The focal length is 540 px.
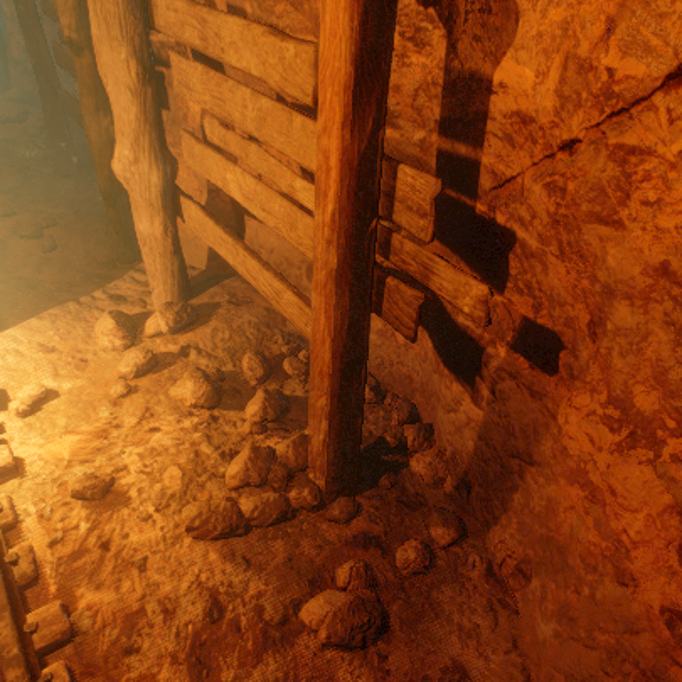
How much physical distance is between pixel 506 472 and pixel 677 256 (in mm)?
1476

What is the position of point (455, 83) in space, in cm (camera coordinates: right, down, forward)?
(52, -114, 248)

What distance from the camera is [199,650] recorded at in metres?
2.55

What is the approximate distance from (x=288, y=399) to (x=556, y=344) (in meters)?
2.27

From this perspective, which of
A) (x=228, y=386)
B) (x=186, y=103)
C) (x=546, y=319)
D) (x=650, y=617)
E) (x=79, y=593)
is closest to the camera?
(x=650, y=617)

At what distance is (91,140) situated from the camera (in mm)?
5083

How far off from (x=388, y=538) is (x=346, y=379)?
3.50 ft

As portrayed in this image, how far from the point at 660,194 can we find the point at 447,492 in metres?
2.21

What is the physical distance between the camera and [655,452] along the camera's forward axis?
6.44ft

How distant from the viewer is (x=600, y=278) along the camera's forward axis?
83.4 inches

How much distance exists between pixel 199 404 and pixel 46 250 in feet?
10.0

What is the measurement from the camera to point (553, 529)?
2480 millimetres

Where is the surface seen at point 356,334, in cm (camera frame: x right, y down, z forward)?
(8, -2, 258)

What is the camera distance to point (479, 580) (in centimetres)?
282

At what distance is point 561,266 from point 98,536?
278 cm

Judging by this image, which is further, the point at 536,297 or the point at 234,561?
the point at 234,561

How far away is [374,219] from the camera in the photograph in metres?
2.26

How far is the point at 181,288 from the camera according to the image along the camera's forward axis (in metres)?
4.88

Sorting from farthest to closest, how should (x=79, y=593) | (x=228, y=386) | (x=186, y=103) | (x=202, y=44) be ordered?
(x=186, y=103) > (x=228, y=386) > (x=202, y=44) > (x=79, y=593)

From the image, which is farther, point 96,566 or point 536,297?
point 96,566

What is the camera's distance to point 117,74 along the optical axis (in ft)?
12.8

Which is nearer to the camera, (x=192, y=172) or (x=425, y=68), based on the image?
(x=425, y=68)

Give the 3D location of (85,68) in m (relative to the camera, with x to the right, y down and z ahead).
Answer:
(-2.10, -2.23, 4.73)
